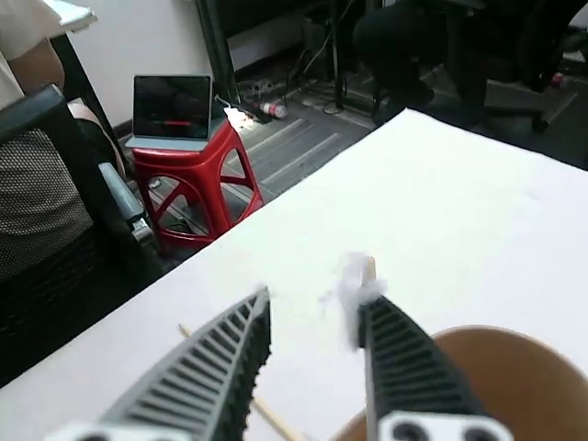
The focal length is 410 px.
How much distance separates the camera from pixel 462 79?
5.368 feet

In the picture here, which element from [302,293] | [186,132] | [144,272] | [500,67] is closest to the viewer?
[302,293]

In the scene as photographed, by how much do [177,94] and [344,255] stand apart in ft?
3.26

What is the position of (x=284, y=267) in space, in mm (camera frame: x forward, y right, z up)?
(449, -11, -50)

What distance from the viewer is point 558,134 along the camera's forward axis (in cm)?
181.3

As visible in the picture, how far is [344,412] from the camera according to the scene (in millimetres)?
331

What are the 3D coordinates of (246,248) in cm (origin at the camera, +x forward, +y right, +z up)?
(47.8, -5.6, -3.1)

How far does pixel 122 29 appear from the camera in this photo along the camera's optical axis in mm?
1928

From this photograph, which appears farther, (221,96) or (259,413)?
(221,96)

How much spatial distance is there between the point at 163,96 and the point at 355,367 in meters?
1.14

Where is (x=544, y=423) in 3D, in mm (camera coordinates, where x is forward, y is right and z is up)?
(170, 102, -83)

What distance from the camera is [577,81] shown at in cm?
212.2

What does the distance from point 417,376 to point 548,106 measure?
2313mm

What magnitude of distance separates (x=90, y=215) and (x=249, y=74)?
2030mm

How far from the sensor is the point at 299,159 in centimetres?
192.2

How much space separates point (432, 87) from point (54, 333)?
199.5 cm

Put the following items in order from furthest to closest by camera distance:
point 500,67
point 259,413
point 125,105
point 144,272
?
point 125,105
point 500,67
point 144,272
point 259,413

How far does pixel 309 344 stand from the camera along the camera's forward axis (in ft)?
1.24

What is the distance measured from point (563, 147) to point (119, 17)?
2029mm

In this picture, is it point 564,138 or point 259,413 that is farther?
point 564,138

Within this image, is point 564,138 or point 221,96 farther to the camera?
point 221,96

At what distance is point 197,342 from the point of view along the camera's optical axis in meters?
0.10

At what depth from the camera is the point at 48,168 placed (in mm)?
521
